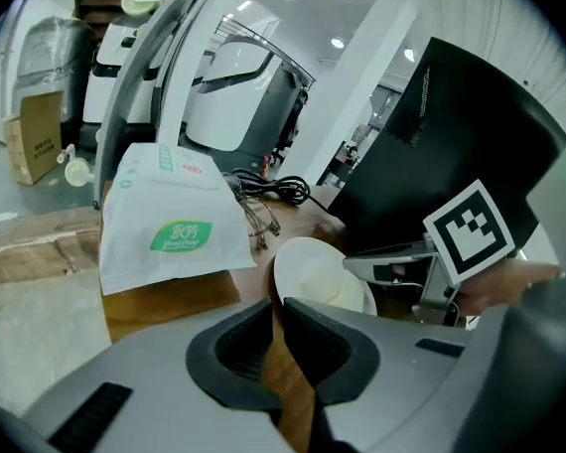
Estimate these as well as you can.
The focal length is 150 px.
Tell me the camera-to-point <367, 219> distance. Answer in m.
0.453

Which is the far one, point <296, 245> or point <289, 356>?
point <296, 245>

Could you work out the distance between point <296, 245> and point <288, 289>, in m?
0.105

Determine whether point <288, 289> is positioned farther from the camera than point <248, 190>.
no

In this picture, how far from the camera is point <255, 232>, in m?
0.330

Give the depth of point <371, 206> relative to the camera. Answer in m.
0.436

